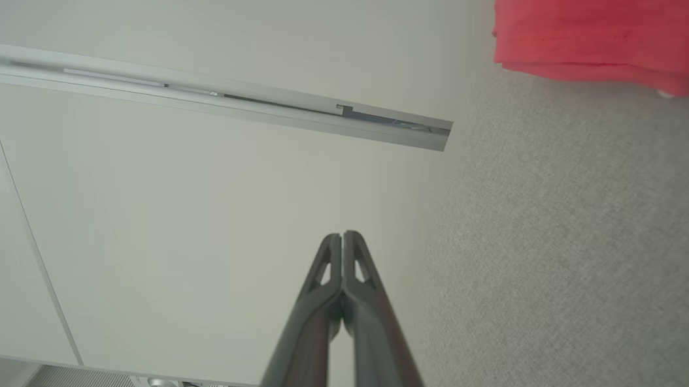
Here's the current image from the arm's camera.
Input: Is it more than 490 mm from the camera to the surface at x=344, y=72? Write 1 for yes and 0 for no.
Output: 1
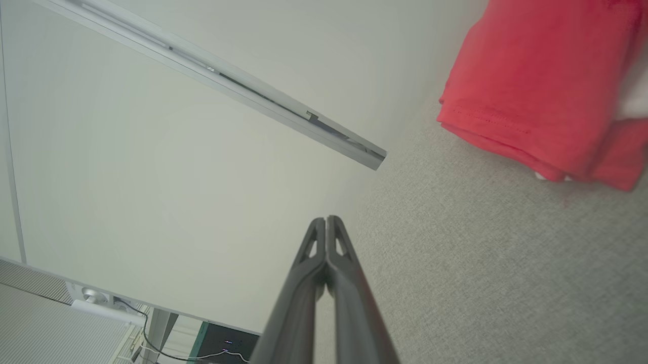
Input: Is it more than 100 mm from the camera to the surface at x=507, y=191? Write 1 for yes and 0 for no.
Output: 1
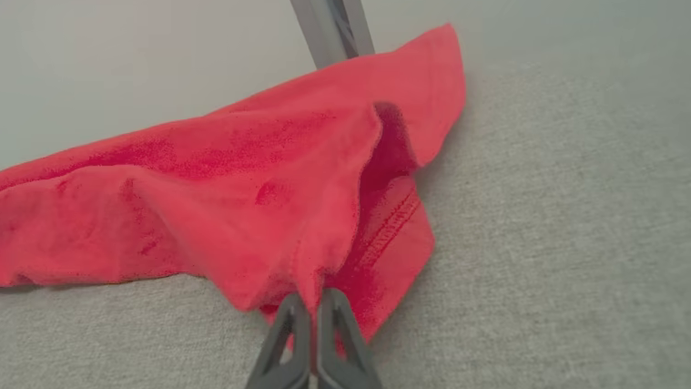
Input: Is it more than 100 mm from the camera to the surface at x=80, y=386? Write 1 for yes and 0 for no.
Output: 1
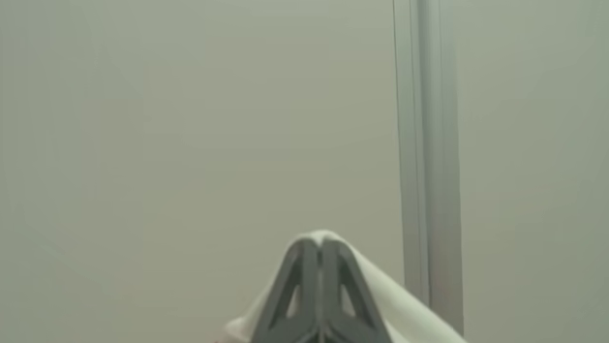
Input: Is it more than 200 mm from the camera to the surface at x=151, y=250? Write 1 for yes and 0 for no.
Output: 1
